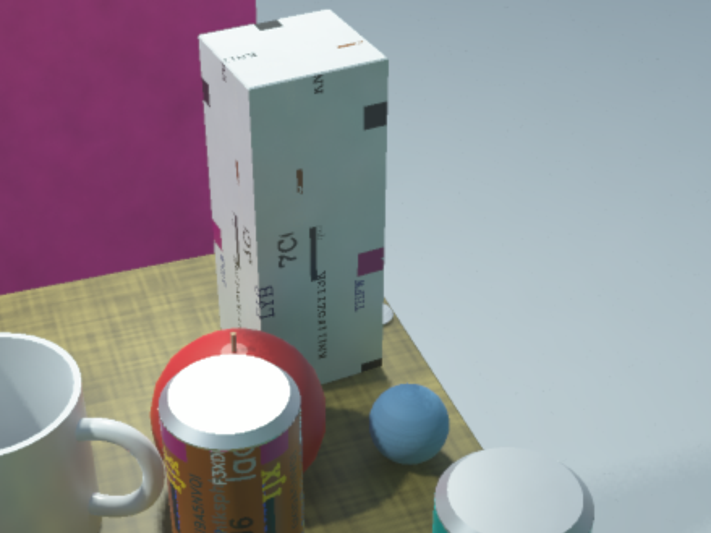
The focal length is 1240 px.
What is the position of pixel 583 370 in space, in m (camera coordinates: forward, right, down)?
(2.062, 0.376, 0.171)

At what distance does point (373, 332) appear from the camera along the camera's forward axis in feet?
2.184

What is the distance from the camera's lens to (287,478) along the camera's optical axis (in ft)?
1.512

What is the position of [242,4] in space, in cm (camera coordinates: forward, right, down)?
(93.3, -8.5, -19.6)

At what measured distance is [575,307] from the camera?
2.207 metres

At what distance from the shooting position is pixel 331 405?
0.655 m

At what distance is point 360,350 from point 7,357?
190 mm

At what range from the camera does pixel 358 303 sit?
650 millimetres

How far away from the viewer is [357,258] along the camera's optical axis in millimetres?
633

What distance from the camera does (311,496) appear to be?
0.600 meters

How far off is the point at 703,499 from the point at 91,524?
141.5cm

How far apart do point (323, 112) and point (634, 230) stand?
1.914 metres

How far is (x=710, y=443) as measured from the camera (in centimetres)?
191.8

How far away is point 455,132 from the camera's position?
2739mm

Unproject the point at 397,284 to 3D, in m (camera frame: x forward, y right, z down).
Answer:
(2.263, 0.076, 0.033)
